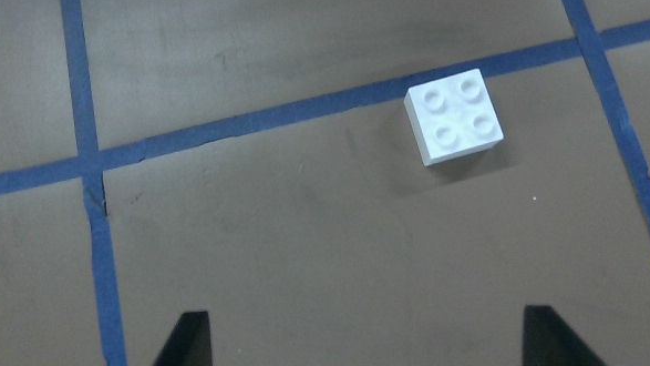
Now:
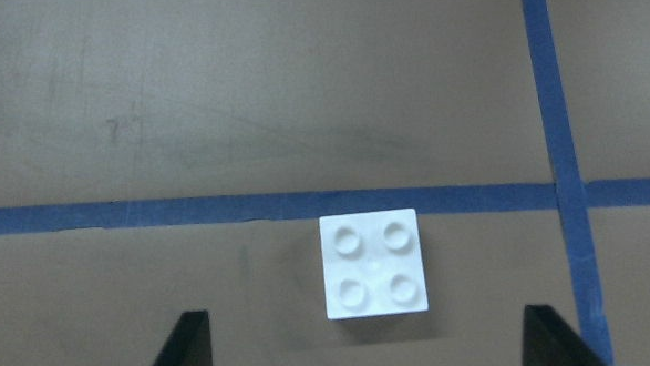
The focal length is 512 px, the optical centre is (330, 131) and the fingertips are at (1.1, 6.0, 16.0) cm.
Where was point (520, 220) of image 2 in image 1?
[555, 68]
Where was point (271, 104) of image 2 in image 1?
[343, 19]
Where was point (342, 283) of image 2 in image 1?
[437, 131]
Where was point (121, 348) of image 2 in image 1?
[271, 221]
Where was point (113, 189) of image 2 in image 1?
[234, 106]
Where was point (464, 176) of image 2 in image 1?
[506, 45]
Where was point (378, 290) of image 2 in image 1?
[464, 130]
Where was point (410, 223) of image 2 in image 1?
[478, 79]
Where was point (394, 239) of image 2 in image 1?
[469, 92]
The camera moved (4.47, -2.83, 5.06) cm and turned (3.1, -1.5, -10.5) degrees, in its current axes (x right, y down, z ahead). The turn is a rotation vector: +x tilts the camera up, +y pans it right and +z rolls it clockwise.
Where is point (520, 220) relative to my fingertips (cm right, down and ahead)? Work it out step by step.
In image 1: (555, 68)
Lens distortion: small
Without the rotation = (555, 68) rotated by (-3.1, 1.5, 10.5) degrees = (576, 139)
Disparity in y = 139 - 220 = -81 px
Pixels from centre = 139 - 131 = 8 px
Depth = (focal length * move down - pixels from centre * move ahead) / disparity = (512 * (-2.83) - 8 * 5.06) / (-81) = (-1448.96 - 40.48) / (-81) = -1489.44 / (-81) = 18.4 cm
Right of the camera = (x - centre x) * depth / focal length = (520 - 330) * 18.4 / 512 = 6.8 cm
Down from the camera = (y - centre y) * depth / focal length = (220 - 131) * 18.4 / 512 = 3.2 cm
Offset = (right, down, depth) - fingertips = (6.8, 3.2, 18.4) - (1.1, 6.0, 16.0) = (5.7, -2.8, 2.4) cm
Between the fingers? no
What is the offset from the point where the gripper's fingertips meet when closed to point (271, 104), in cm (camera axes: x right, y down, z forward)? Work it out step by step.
In image 1: (343, 19)
Lens distortion: small
Without the rotation = (343, 19) rotated by (-3.1, 1.5, 10.5) degrees = (374, 53)
Disparity in x = 374 - 271 = 103 px
Pixels from centre = 374 - 330 = 44 px
Depth = (focal length * move right - pixels from centre * move ahead) / disparity = (512 * 4.47 - 44 * 5.06) / 103 = (2288.64 - 222.64) / 103 = 2066 / 103 = 20.1 cm
Right of the camera = (x - centre x) * depth / focal length = (271 - 330) * 20.1 / 512 = -2.3 cm
Down from the camera = (y - centre y) * depth / focal length = (104 - 131) * 20.1 / 512 = -1.1 cm
Offset = (right, down, depth) - fingertips = (-2.3, -1.1, 20.1) - (1.1, 6.0, 16.0) = (-3.4, -7.1, 4.1) cm
Between the fingers? no
